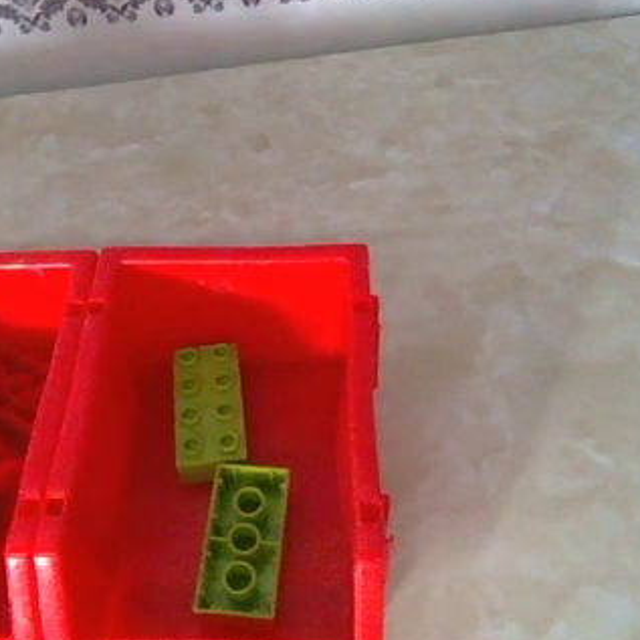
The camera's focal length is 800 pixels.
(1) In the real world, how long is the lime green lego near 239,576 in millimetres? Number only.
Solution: 61
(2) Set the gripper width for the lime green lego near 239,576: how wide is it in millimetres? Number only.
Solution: 32
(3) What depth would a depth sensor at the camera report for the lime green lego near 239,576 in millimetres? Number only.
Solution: 323
